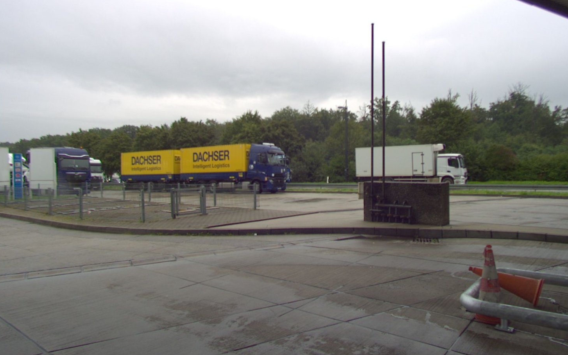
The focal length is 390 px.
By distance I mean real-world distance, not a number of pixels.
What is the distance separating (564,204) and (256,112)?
1736 inches

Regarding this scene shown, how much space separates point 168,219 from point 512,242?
899 centimetres

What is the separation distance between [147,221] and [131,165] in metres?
30.6

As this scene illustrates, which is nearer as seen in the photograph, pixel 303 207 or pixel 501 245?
pixel 501 245

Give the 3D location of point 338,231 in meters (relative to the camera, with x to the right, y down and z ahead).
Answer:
(1.32, 1.27, 9.52)

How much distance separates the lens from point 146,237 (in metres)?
9.74

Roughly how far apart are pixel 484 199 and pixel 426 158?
1458 cm

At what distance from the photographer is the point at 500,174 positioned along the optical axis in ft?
133

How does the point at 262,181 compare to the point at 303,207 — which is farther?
the point at 262,181

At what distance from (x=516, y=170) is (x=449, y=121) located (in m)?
8.24

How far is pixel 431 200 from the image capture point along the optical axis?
31.7ft

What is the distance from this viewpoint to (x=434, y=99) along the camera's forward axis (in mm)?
45740

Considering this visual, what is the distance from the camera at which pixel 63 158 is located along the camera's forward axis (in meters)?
29.2

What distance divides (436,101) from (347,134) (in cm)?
1091

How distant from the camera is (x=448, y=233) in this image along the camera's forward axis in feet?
29.4

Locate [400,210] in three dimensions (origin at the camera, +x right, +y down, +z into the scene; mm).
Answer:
(3019, 822, 10120)

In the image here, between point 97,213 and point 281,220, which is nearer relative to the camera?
point 281,220

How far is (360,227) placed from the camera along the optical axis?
9.54m

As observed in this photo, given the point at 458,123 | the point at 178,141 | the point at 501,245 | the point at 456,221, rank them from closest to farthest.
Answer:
the point at 501,245
the point at 456,221
the point at 458,123
the point at 178,141

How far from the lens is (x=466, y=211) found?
15.1 m

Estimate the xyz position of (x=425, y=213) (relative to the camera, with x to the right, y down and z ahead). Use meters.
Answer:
(3.55, 0.87, 9.75)

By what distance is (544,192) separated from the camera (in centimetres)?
2410

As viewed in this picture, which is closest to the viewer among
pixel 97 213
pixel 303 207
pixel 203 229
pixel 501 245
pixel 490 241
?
pixel 501 245
